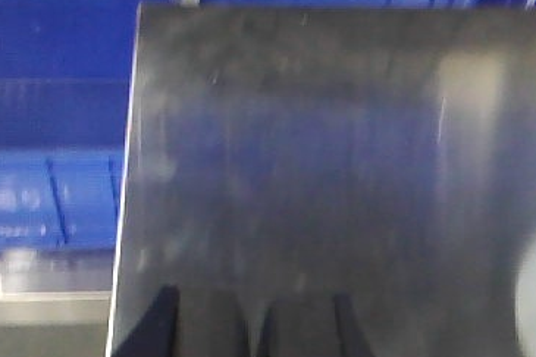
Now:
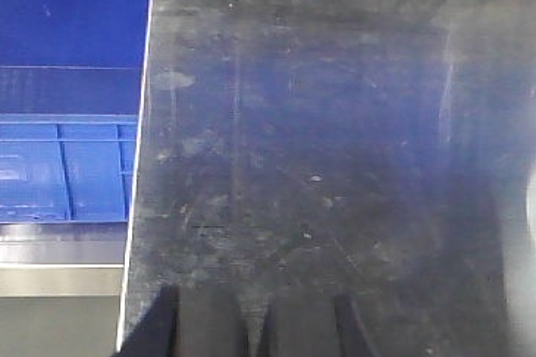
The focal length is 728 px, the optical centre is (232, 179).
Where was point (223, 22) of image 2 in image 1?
[210, 95]
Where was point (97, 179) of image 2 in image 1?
[89, 208]
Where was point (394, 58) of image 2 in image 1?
[383, 135]
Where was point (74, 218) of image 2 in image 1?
[66, 244]
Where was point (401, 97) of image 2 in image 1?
[389, 182]
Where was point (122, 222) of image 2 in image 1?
[112, 249]
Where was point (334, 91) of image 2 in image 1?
[321, 176]
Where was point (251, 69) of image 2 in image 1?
[238, 151]
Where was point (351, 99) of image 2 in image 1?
[339, 185]
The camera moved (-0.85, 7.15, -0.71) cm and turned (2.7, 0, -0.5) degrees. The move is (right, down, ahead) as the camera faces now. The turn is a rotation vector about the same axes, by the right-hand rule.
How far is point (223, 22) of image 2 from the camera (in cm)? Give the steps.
In image 1: (210, 95)
Lens distortion: small
With the camera's turn undone = (210, 95) rotated by (-2.7, 0, 0.5) degrees = (211, 129)
Shift in y = 129 − 22 = 107 px
Pixels from centre = 129 − 179 = -50 px
Depth = (focal length × move down − pixels from centre × move ahead) / shift = (728 × 7.15 − (-50) × (-0.71)) / 107 = (5205.2 − 35.5) / 107 = 5169.7 / 107 = 48.3 cm
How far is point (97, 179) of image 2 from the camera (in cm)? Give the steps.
In image 1: (89, 208)
Lens distortion: small
With the camera's turn undone = (89, 208) rotated by (-2.7, 0, 0.5) degrees = (88, 241)
Shift in y = 241 − 179 = 62 px
Pixels from centre = 241 − 179 = 62 px
Depth = (focal length × move down − pixels from centre × move ahead) / shift = (728 × 7.15 − 62 × (-0.71)) / 62 = (5205.2 − (-44.02)) / 62 = 5249.22 / 62 = 84.7 cm
